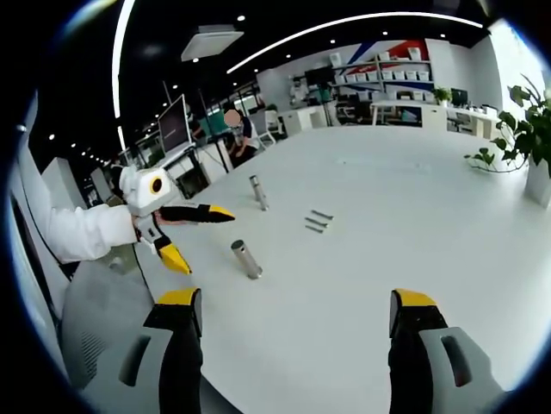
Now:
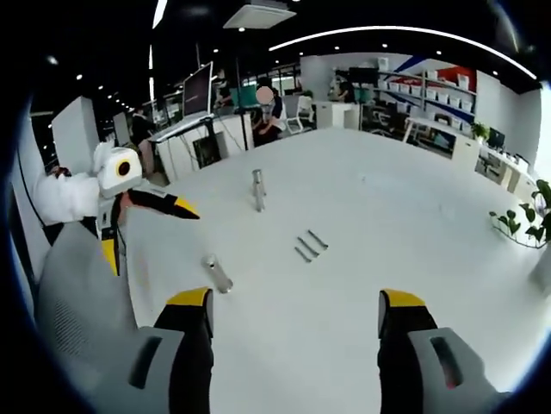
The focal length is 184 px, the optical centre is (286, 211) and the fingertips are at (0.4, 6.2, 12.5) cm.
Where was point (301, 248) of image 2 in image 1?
[311, 225]
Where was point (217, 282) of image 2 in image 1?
[247, 269]
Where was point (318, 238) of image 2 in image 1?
[323, 214]
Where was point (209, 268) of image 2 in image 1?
[240, 253]
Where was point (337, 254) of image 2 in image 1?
[342, 221]
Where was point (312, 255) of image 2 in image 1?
[322, 227]
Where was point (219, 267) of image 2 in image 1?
[249, 253]
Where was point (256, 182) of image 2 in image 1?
[255, 185]
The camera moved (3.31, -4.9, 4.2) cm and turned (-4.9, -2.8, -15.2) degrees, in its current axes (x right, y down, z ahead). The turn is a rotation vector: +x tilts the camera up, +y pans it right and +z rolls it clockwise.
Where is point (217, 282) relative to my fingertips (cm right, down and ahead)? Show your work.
Same point in image 1: (247, 269)
Lens distortion: too large to triangulate
Estimated depth ≈ 21.4 cm
Right of the camera ≈ -9.0 cm
Down from the camera ≈ 9.2 cm
From the fingertips = (right, down, depth) − fingertips = (-9.0, 9.2, 21.4) − (0.4, 6.2, 12.5) = (-9.4, 3.0, 8.9) cm
Is that point where the fingertips would close? no
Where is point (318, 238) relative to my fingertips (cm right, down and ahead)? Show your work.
Same point in image 1: (323, 214)
Lens distortion: small
With the camera's turn undone = (323, 214) rotated by (4.9, 2.8, 15.2) degrees = (332, 209)
Shift in y = 209 − 238 = -29 px
Pixels from centre = 209 − 211 = -2 px
Depth = (focal length × move down − pixels from centre × move ahead) ÷ shift = (184 × (-4.9) − (-2) × 4.2) ÷ (-29) = (-901.6 − (-8.4)) ÷ (-29) = -893.2 ÷ (-29) = 30.8 cm
Right of the camera ≈ 5.5 cm
Down from the camera ≈ 4.6 cm
From the fingertips = (right, down, depth) − fingertips = (5.5, 4.6, 30.8) − (0.4, 6.2, 12.5) = (5.1, -1.6, 18.3) cm
Is that point where the fingertips would close? no
